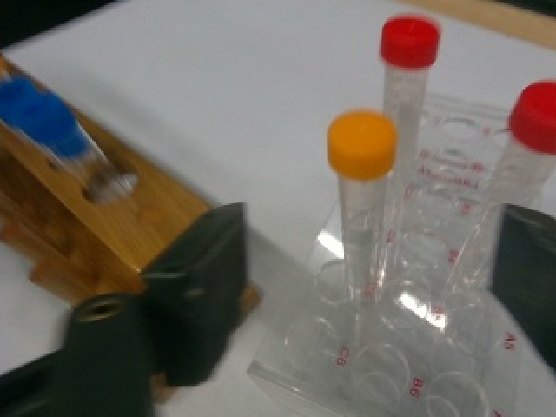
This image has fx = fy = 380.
### Estimate the distance from the camera to the orange cap at <362, 134>. Measure in inches.
4 inches

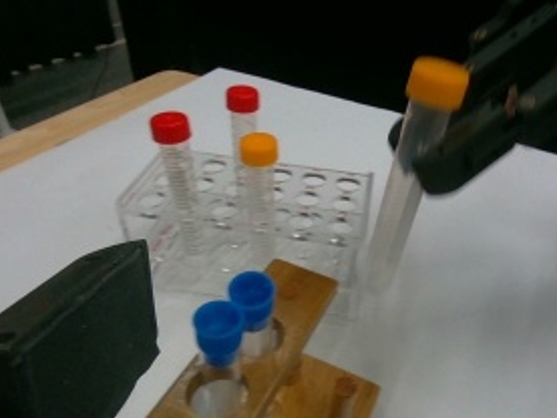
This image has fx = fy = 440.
### Estimate the distance from the camera to the orange cap at <439, 77>. Measure in inches.
6 inches

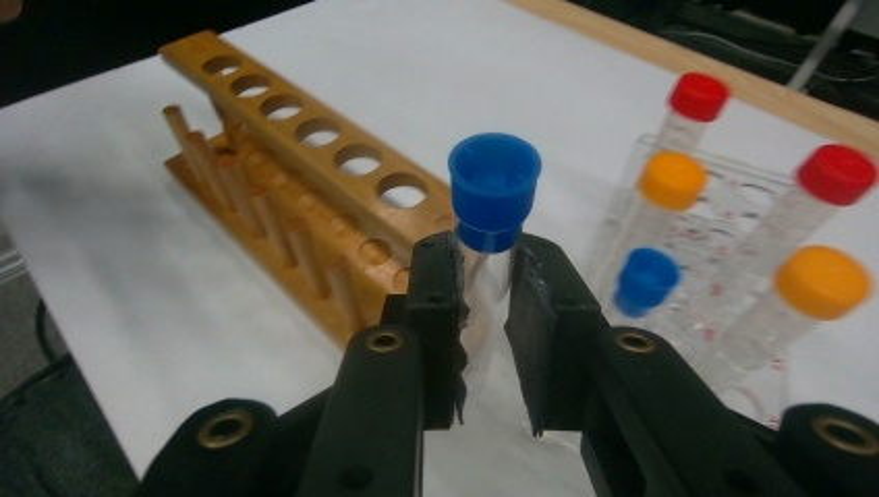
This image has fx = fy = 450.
### Estimate the distance from the camera to the orange cap at <821, 280>. Measure in inches.
5 inches

